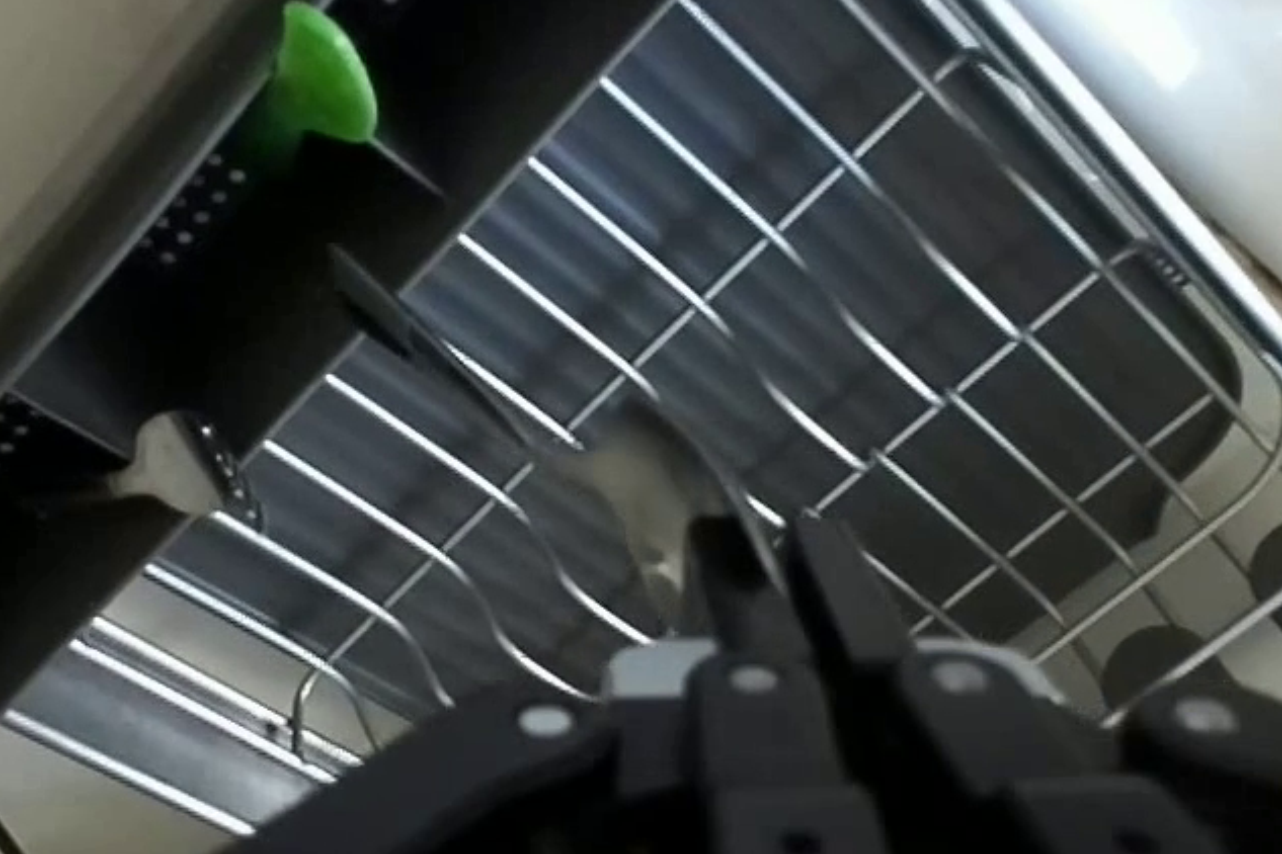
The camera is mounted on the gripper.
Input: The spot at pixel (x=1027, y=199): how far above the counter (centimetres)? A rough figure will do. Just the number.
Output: 4
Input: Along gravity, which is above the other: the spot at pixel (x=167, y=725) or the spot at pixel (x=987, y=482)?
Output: spot at pixel (x=167, y=725)
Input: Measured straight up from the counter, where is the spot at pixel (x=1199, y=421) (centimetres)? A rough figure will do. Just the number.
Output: 4
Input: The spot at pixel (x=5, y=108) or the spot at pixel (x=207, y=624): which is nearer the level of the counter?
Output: spot at pixel (x=5, y=108)
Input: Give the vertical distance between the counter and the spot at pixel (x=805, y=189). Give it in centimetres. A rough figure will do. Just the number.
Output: 4
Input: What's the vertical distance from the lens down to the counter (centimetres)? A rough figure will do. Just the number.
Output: 44
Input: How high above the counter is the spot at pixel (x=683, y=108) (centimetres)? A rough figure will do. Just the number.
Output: 4
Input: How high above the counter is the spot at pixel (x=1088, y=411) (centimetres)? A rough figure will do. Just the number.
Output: 5
